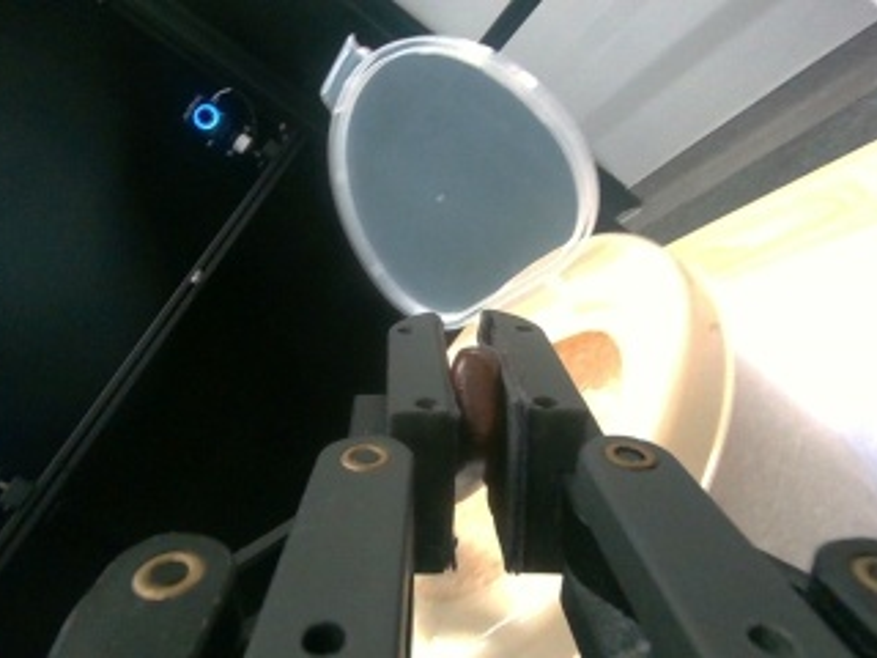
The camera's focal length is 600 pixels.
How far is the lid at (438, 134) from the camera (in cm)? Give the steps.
Actual size ~ 12.5 cm
Opposite edges: (392, 42), (517, 292)
Apparent size = sqrt((517 - 392)**2 + (292 - 42)**2) = 280 px
Distance from the camera = focal length * actual size / apparent size = 600 * 12.5 / 280 = 26.8 cm
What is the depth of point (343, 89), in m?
0.283
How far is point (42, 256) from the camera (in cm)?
113.7
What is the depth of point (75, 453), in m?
1.076
